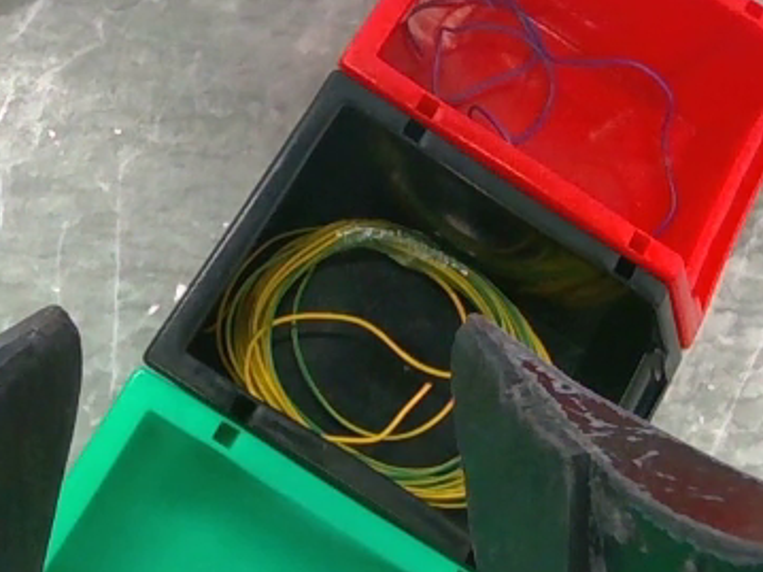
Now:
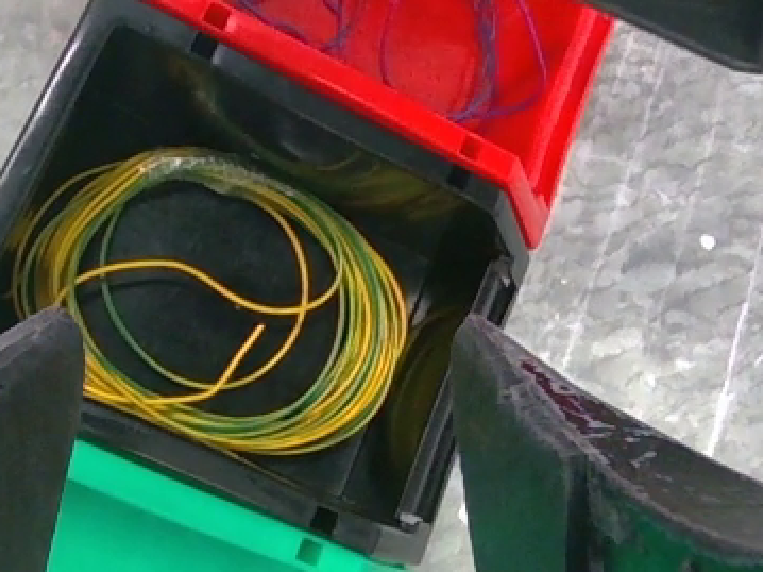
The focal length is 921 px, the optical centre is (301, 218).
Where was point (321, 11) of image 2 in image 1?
[505, 116]
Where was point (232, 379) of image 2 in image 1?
[395, 432]
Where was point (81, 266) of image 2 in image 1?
[277, 312]
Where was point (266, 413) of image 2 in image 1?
[421, 467]
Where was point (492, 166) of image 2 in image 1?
[656, 261]
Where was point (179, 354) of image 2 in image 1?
[351, 401]
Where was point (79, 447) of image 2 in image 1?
[275, 455]
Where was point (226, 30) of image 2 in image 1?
[433, 119]
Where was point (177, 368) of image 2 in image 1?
[347, 414]
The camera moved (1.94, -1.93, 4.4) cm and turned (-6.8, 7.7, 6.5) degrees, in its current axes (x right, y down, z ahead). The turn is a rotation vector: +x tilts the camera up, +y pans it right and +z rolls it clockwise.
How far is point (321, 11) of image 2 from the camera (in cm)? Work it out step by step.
Match in image 1: (505, 116)
Lens distortion: small
Corrected for the turn = (505, 116) rotated by (6.8, -7.7, -6.5) degrees = (362, -9)
Disparity in x = 362 − 321 = 41 px
Pixels from centre = 362 − 301 = 61 px
Depth = (focal length × move right − pixels from centre × move ahead) ÷ disparity = (921 × 1.94 − 61 × 4.4) ÷ 41 = (1786.74 − 268.4) ÷ 41 = 1518.34 ÷ 41 = 37.0 cm
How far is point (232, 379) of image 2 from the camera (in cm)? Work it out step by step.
Match in image 1: (395, 432)
Lens distortion: small
Corrected for the turn = (395, 432) rotated by (6.8, -7.7, -6.5) degrees = (287, 314)
Disparity in y = 314 − 379 = -65 px
Pixels from centre = 314 − 218 = 96 px
Depth = (focal length × move down − pixels from centre × move ahead) ÷ disparity = (921 × (-1.93) − 96 × 4.4) ÷ (-65) = (-1777.53 − 422.4) ÷ (-65) = -2199.93 ÷ (-65) = 33.8 cm
